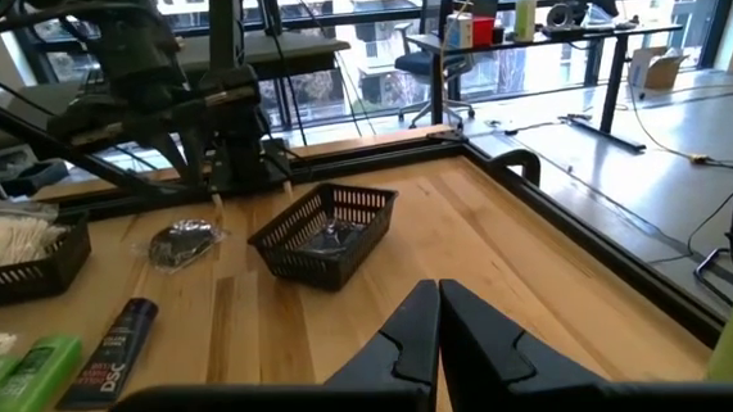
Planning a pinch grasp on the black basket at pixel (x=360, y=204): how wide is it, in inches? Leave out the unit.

6.6

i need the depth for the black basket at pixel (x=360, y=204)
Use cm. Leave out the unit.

53.6

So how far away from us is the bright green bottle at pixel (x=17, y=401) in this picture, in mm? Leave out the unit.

310

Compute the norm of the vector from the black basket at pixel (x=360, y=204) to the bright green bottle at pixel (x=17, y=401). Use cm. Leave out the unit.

36.2

